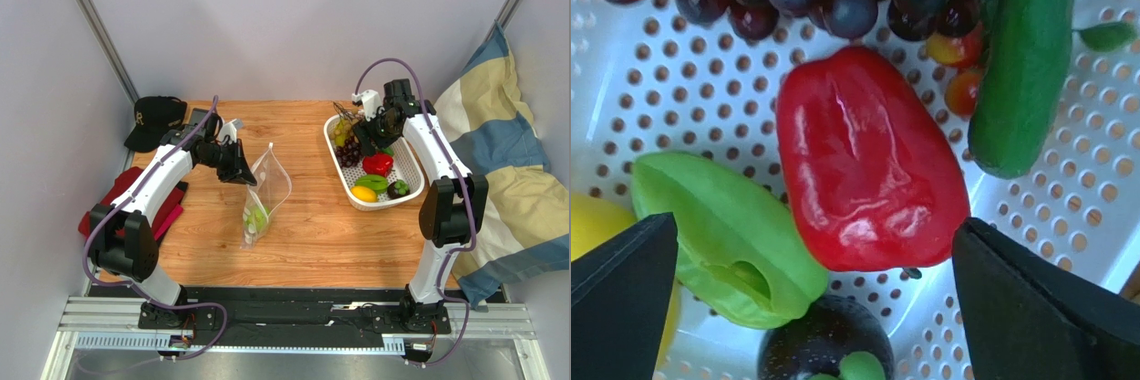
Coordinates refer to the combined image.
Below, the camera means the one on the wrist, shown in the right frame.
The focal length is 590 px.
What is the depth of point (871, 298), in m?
0.312
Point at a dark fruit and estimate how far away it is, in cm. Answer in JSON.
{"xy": [825, 361], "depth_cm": 25.2}
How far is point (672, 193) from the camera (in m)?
0.235
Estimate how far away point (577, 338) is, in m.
0.090
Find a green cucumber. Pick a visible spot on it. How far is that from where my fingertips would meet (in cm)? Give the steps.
Where the fingertips would meet: at (810, 227), depth ≈ 14.9 cm
Green cucumber: at (1028, 39), depth ≈ 20.0 cm
Forward = object depth − fingertip depth = 20.0 − 14.9 = 5.1 cm
Right of the fingertips ≈ 7.4 cm
Down from the fingertips ≈ -5.8 cm
Straight-line distance = √(forward² + right² + down²) = √(5.1² + 7.4² + (-5.8)²) = 10.7 cm
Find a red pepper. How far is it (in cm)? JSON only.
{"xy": [867, 161], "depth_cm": 21.4}
